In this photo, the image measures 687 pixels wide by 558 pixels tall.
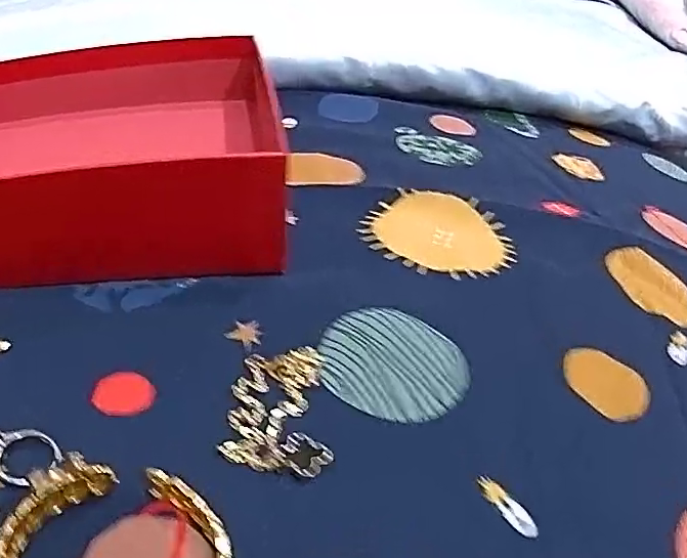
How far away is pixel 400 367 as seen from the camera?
0.208 metres

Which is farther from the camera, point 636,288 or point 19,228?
point 636,288

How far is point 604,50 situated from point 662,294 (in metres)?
0.516

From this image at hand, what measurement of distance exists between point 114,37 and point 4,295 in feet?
1.137

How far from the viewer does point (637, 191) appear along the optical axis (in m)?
0.390

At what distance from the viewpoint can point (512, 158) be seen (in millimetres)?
392

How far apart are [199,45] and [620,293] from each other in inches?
12.18

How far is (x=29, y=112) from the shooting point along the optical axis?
0.409 metres

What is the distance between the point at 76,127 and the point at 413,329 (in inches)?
11.18

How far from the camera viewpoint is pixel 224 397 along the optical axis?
190 millimetres

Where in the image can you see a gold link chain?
(269, 408)

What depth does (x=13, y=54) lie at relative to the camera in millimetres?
455

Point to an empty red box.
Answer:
(55, 198)

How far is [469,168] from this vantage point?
36.5cm

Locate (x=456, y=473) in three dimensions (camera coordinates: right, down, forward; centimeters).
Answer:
(3.4, 5.3, 17.4)

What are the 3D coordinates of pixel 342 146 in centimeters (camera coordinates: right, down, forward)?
(0.2, -7.8, 37.1)

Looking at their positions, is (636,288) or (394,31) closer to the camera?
(636,288)

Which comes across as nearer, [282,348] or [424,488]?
[424,488]

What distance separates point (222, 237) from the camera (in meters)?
0.233

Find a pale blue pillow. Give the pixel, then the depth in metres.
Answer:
(382, 11), 0.635 metres
